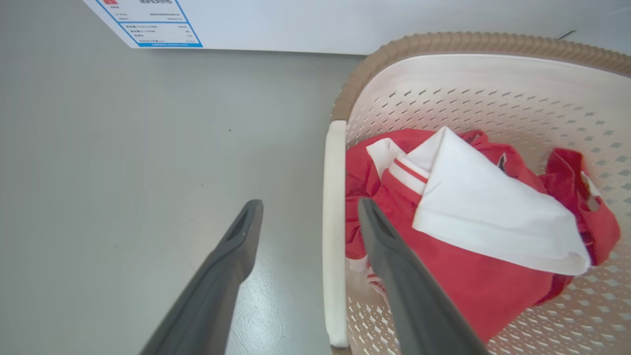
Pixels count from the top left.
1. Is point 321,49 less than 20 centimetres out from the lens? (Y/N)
N.
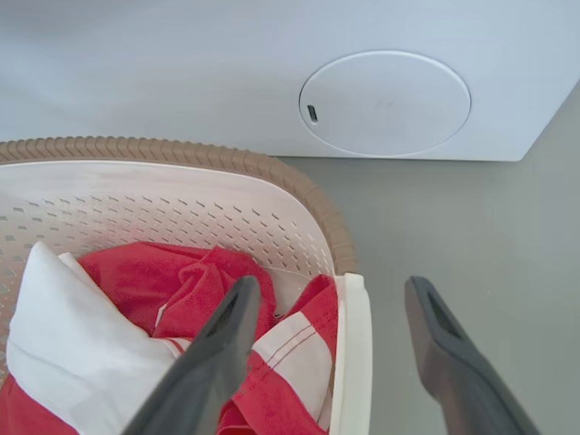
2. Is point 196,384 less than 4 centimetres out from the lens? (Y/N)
N.
